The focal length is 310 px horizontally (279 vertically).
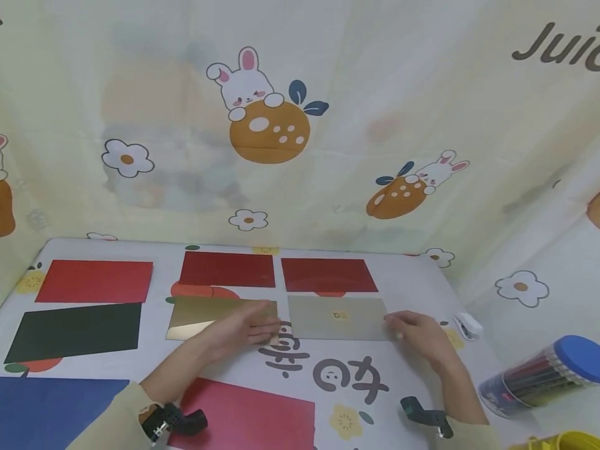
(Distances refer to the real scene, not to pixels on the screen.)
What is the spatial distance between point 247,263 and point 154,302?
9.46 inches

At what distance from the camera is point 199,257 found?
74.4cm

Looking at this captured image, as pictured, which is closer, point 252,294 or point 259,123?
point 259,123

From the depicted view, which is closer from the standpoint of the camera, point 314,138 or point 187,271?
point 314,138

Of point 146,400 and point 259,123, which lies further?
point 259,123

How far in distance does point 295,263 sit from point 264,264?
8.0cm

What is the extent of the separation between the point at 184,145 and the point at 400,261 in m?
0.647

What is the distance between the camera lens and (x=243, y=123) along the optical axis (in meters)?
0.491

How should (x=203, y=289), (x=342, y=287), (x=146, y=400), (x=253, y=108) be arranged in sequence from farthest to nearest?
(x=342, y=287), (x=203, y=289), (x=253, y=108), (x=146, y=400)

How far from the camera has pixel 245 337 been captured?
543 mm

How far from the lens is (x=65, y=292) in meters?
0.569

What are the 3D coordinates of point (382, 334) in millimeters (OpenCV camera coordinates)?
(170, 254, 676)

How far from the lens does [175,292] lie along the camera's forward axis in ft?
2.102

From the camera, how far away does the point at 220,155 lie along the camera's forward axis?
1.767 feet

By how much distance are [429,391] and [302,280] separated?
328 millimetres

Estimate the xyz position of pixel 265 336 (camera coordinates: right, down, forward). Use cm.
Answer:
(-6.5, 23.4, 57.4)

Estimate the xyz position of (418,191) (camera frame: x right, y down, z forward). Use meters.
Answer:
(0.249, -0.079, 0.705)

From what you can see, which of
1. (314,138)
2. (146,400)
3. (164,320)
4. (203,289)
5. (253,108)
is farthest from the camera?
(203,289)

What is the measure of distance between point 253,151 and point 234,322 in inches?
12.69

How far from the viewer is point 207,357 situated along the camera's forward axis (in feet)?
1.492

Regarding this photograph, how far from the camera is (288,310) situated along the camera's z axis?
675 mm

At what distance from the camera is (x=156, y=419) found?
1.262 feet

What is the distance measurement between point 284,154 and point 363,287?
41.9 cm
